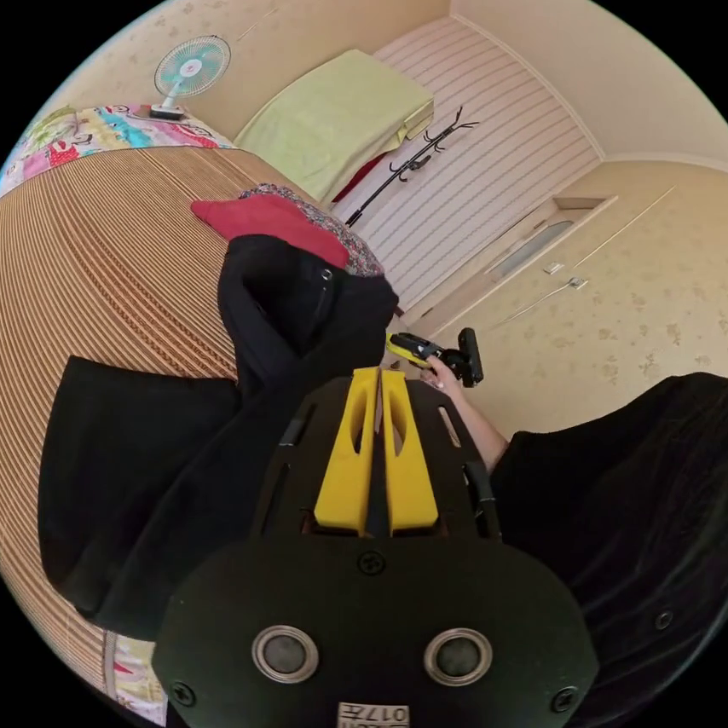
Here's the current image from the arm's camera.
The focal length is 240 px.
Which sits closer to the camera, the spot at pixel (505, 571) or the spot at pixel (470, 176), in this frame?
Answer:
spot at pixel (505, 571)
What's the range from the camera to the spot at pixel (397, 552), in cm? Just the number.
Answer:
4.5
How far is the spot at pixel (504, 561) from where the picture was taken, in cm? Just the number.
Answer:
3.9
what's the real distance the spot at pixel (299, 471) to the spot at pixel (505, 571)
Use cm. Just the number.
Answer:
6.6
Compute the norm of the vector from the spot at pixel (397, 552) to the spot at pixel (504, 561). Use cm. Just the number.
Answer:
2.7
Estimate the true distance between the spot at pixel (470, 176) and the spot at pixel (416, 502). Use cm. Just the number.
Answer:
259.5
